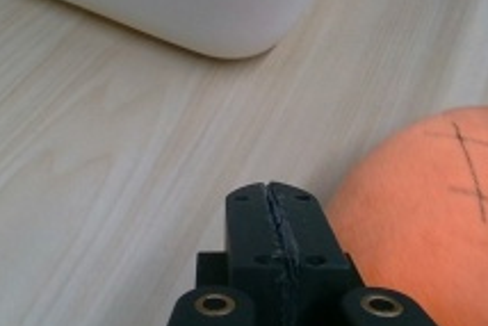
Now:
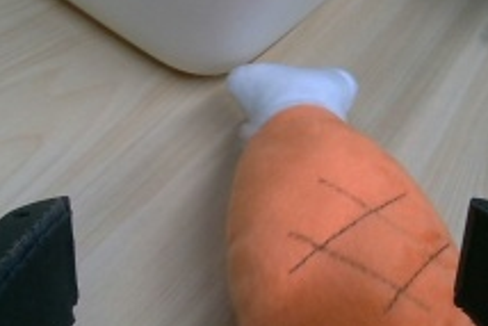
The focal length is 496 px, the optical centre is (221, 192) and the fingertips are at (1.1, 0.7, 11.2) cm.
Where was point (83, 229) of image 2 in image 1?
[176, 235]
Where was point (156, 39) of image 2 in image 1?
[193, 34]
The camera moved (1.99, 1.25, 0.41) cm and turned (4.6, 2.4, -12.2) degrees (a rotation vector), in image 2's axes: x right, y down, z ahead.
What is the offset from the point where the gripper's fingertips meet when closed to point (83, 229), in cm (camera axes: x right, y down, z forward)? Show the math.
Same point in image 1: (176, 235)
Lens distortion: small
Without the rotation = (176, 235) rotated by (-4.6, -2.4, 12.2) degrees = (142, 263)
Shift in x = 142 − 83 = 59 px
Pixels from centre = 142 − 221 = -79 px
Depth = (focal length × move right − pixels from centre × move ahead) ÷ shift = (496 × 1.99 − (-79) × 0.41) ÷ 59 = (987.04 − (-32.39)) ÷ 59 = 1019.43 ÷ 59 = 17.3 cm
Right of the camera = (x − centre x) × depth ÷ focal length = (83 − 221) × 17.3 ÷ 496 = -4.8 cm
Down from the camera = (y − centre y) × depth ÷ focal length = (229 − 192) × 17.3 ÷ 496 = 1.3 cm
Offset = (right, down, depth) − fingertips = (-4.8, 1.3, 17.3) − (1.1, 0.7, 11.2) = (-5.9, 0.6, 6.1) cm
Between the fingers? no
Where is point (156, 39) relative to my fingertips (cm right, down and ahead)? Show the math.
Same point in image 1: (193, 34)
Lens distortion: small
Without the rotation = (193, 34) rotated by (-4.6, -2.4, 12.2) degrees = (202, 72)
Shift in x = 202 − 156 = 46 px
Pixels from centre = 202 − 221 = -19 px
Depth = (focal length × move right − pixels from centre × move ahead) ÷ shift = (496 × 1.99 − (-19) × 0.41) ÷ 46 = (987.04 − (-7.79)) ÷ 46 = 994.83 ÷ 46 = 21.6 cm
Right of the camera = (x − centre x) × depth ÷ focal length = (156 − 221) × 21.6 ÷ 496 = -2.8 cm
Down from the camera = (y − centre y) × depth ÷ focal length = (39 − 192) × 21.6 ÷ 496 = -6.7 cm
Offset = (right, down, depth) − fingertips = (-2.8, -6.7, 21.6) − (1.1, 0.7, 11.2) = (-3.9, -7.4, 10.4) cm
Between the fingers? no
